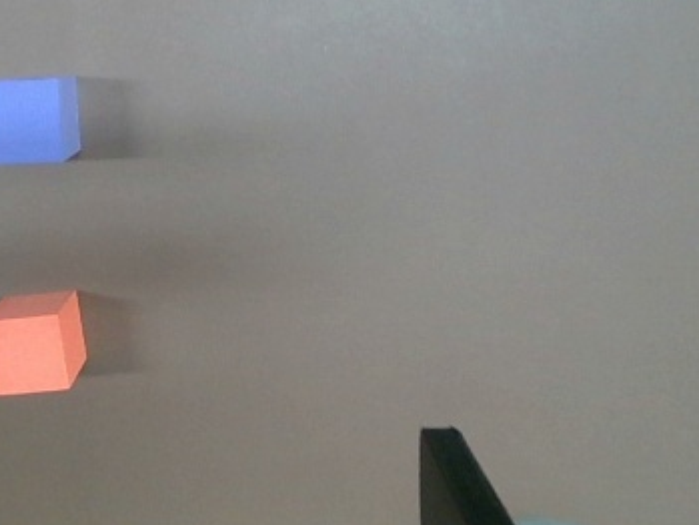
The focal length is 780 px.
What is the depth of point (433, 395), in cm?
65.2
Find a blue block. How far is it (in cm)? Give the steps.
Location: (27, 117)
Opposite edges: (26, 78), (30, 164)
Size in the image = sqrt((30 - 26)^2 + (164 - 78)^2) = 86 px
True size ≈ 6.2 cm
Depth = focal length * true size / size in the image = 780 * 6.2 / 86 = 56.2 cm
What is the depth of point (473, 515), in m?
0.116
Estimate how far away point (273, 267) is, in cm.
63.8
